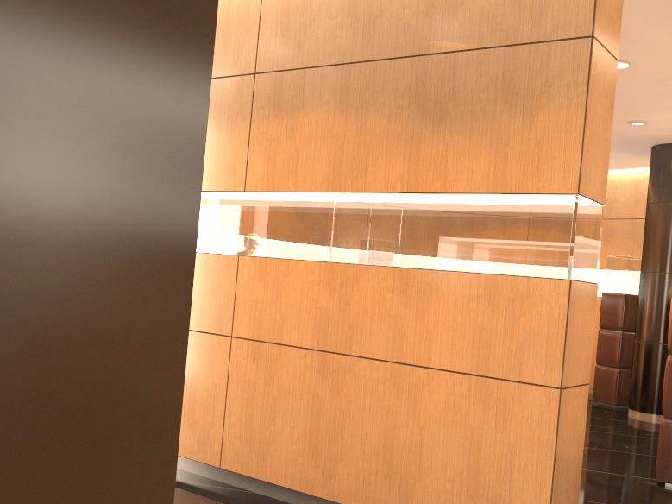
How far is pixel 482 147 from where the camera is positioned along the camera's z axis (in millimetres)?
3897

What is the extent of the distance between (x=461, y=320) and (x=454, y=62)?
4.44 ft

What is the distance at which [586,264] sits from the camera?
3727 mm

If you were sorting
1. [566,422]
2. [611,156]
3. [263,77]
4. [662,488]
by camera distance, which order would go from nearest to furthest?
[566,422] < [263,77] < [662,488] < [611,156]

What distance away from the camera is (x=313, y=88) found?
459 cm

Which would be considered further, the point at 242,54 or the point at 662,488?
the point at 662,488

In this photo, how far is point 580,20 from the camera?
3.65 m

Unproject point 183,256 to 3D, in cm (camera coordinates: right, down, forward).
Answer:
(-16, 1, 80)

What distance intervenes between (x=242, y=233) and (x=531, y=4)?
2.17 m

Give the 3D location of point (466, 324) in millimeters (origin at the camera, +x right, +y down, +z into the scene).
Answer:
(664, 367, 3865)

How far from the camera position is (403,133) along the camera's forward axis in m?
4.19

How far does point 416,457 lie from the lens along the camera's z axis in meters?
3.97

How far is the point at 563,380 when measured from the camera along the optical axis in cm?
355

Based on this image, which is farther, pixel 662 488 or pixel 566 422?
pixel 662 488

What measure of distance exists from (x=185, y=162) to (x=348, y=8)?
3.92 m

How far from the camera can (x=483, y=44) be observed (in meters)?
3.94

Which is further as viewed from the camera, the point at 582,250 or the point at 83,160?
the point at 582,250

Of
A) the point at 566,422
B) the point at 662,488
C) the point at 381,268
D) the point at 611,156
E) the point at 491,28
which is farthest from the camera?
the point at 611,156

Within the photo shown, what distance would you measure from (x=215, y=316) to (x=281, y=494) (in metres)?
1.20

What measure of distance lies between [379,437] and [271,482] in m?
0.84

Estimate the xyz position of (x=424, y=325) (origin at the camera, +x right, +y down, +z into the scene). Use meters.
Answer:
(0.47, 0.39, 4.01)

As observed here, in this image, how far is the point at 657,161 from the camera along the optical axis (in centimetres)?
910

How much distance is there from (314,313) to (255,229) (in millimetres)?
703
